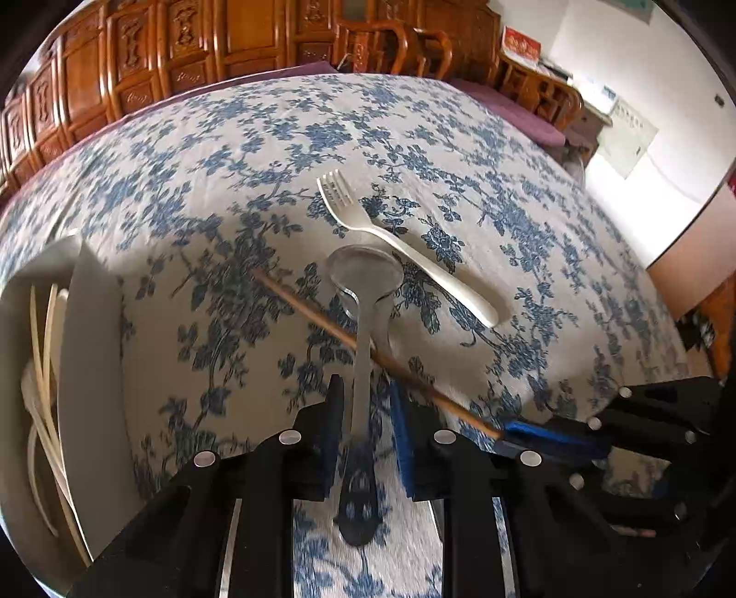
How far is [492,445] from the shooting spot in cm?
12.8

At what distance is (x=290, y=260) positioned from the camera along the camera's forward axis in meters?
0.17

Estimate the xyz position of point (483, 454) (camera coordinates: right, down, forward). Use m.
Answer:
(0.033, 0.040, 0.069)

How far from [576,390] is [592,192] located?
176.1cm

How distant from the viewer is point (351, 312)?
14.8 centimetres

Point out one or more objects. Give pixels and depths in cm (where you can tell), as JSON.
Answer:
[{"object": "spoon handle", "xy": [363, 353], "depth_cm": 12.7}, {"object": "white utensil tray", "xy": [88, 368]}, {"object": "metal spoon", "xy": [364, 285], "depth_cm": 14.9}, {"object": "white plastic fork", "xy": [414, 253], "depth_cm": 17.3}]

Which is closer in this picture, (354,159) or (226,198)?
(226,198)

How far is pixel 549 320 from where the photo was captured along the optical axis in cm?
17.3

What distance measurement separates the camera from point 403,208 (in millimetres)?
204

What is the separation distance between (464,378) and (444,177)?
0.19 meters

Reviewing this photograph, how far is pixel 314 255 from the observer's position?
6.74 inches

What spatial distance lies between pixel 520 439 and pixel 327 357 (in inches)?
4.20

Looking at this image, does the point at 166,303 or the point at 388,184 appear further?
the point at 388,184

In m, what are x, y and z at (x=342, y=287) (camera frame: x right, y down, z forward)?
(-0.014, -0.014, 0.149)

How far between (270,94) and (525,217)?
1.270 ft

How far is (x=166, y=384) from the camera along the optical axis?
0.12 metres

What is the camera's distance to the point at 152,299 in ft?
0.46
